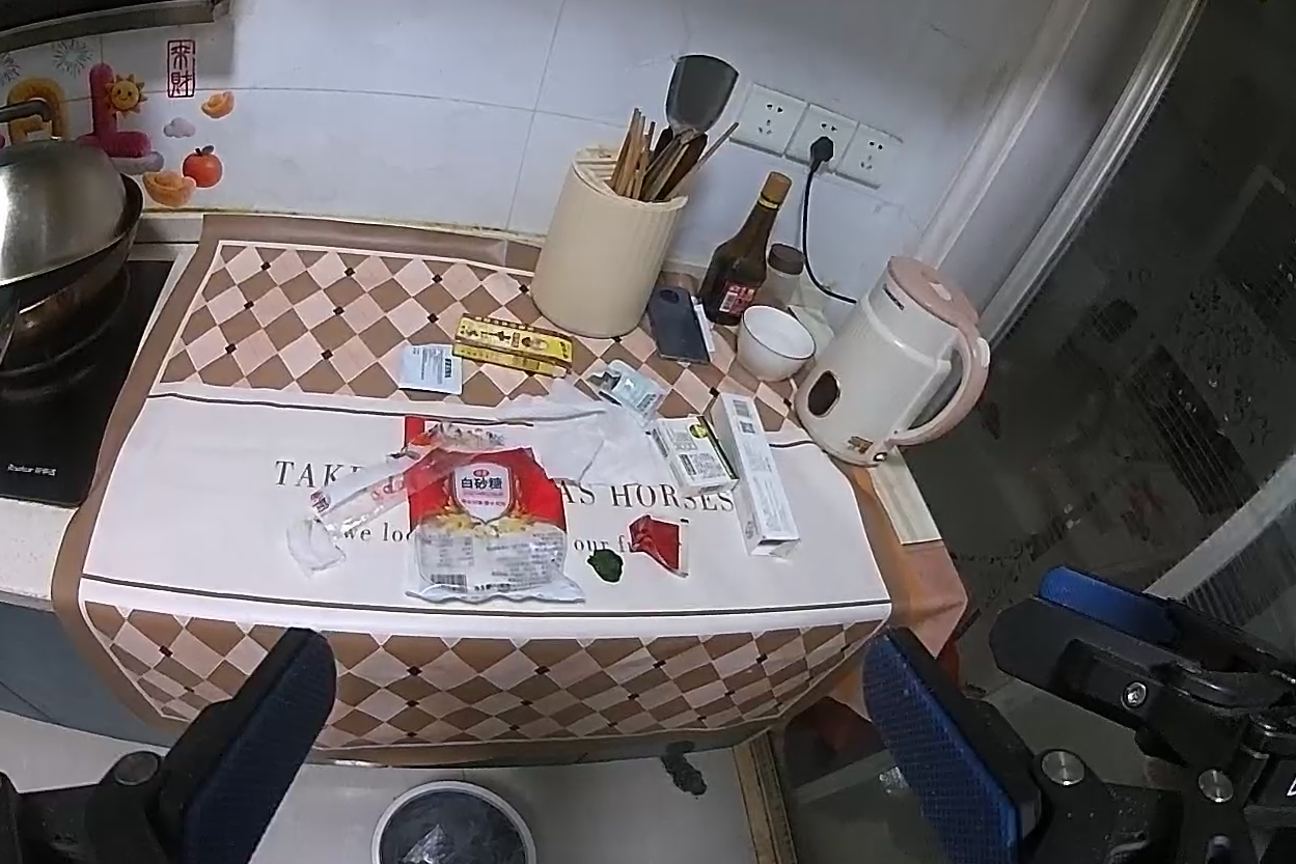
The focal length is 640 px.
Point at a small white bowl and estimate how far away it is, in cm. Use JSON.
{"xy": [775, 340], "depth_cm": 81.1}
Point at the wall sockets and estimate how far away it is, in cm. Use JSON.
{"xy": [807, 129], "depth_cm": 75.3}
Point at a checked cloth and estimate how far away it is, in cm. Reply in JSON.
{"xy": [345, 302], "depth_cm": 69.5}
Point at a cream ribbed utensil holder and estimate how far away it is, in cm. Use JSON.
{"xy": [609, 247], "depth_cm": 69.9}
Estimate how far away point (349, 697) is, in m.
0.527
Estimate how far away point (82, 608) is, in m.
0.378
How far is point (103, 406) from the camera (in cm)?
49.3
